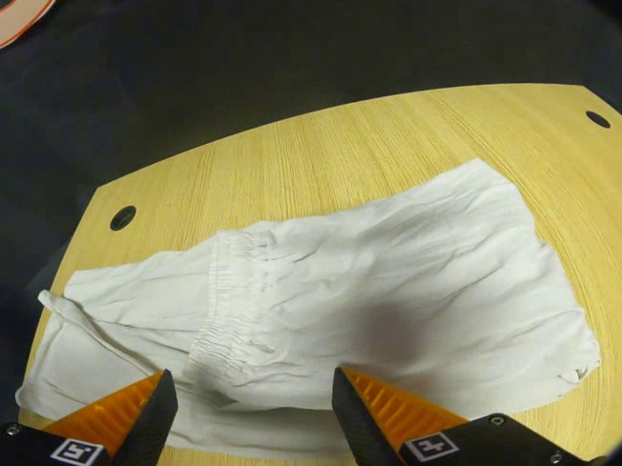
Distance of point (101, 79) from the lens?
It's about 29.1 cm away.
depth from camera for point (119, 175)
42.8 cm.
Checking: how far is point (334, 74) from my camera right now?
Looks like 36.8 cm.
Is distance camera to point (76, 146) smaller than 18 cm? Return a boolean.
false
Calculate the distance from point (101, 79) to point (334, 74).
Just about 31.6 cm.
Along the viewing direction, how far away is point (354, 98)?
The camera is 40.7 cm from point (354, 98).
